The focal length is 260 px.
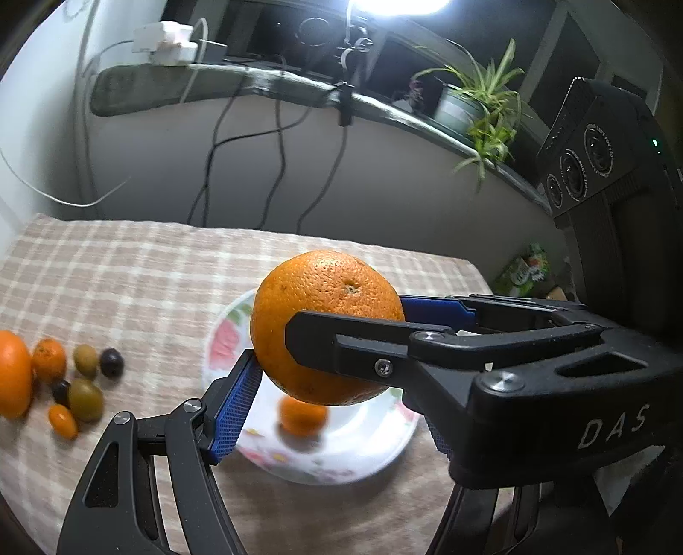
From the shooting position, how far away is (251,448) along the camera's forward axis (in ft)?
0.45

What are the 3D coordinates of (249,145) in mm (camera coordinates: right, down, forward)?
(-138, -218, 357)

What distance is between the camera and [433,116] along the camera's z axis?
19.18 inches

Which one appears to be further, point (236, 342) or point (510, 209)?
point (510, 209)

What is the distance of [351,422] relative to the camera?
19.4 centimetres

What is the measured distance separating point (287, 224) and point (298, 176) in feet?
0.33

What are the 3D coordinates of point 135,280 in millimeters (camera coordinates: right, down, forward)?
(-205, -3, 211)

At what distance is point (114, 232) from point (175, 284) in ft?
0.43

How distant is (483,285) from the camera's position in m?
0.43

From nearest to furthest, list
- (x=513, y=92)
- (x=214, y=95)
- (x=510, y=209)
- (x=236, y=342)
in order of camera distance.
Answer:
(x=236, y=342)
(x=214, y=95)
(x=513, y=92)
(x=510, y=209)

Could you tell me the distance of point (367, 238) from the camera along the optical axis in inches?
21.72

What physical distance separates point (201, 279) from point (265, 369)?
0.612 feet

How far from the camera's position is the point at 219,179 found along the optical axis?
15.23 inches

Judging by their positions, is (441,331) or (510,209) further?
(510,209)

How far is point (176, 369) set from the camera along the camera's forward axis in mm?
177

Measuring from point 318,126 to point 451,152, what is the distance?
0.842 ft

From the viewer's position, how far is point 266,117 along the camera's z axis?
328 millimetres
